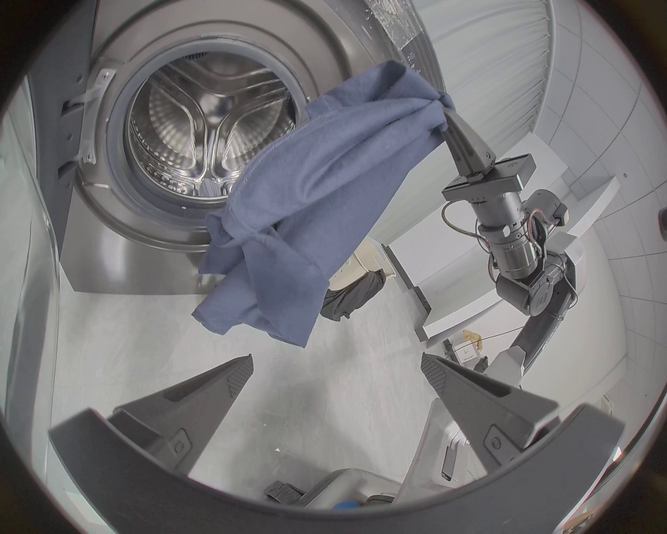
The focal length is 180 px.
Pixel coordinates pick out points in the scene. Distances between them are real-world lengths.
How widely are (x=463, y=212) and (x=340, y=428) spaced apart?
2.547m

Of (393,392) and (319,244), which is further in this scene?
(393,392)

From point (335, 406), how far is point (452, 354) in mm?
2336

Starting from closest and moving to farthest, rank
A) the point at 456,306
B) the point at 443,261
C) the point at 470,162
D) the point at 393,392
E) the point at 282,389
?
the point at 470,162 < the point at 282,389 < the point at 393,392 < the point at 456,306 < the point at 443,261

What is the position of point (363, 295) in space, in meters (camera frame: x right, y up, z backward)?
(0.129, -0.124, -0.749)

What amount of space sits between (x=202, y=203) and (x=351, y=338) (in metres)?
0.904

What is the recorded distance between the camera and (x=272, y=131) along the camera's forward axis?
46.7 cm

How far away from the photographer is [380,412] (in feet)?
2.454

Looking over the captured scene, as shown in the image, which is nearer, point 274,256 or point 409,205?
point 274,256

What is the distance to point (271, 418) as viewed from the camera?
0.438 m

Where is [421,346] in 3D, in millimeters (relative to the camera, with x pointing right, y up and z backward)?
(880, -803, -1598)

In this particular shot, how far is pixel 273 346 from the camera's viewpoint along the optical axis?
60.6 centimetres

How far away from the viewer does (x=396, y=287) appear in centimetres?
203.2

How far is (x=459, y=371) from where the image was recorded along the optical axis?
2.47 inches

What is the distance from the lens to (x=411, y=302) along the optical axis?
2.139 m

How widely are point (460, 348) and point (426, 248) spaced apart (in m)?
1.501

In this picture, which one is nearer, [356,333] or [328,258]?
[328,258]

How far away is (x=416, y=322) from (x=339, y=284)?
1.560 m

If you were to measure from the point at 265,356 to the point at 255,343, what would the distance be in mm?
58

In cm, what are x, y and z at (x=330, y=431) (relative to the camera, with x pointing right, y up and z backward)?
(-1.1, -62.1, -52.7)

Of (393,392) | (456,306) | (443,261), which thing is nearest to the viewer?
(393,392)

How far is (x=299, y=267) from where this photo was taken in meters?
0.188

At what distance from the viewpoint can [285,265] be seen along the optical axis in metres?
0.186
